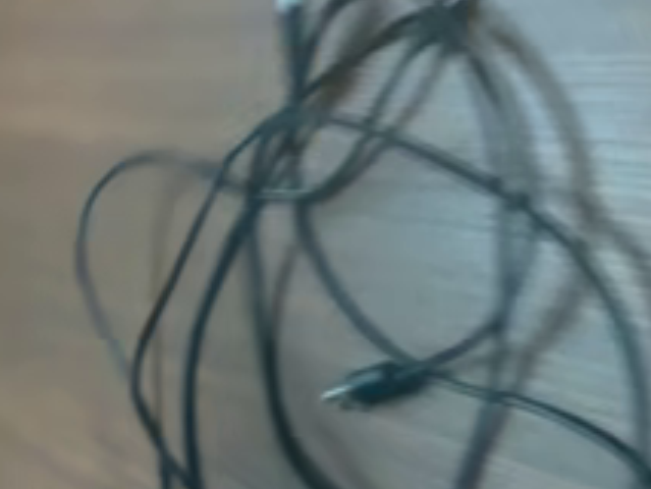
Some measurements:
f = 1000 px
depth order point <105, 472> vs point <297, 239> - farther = point <105, 472>
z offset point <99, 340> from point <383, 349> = 12.7 centimeters
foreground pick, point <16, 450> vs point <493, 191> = point <493, 191>
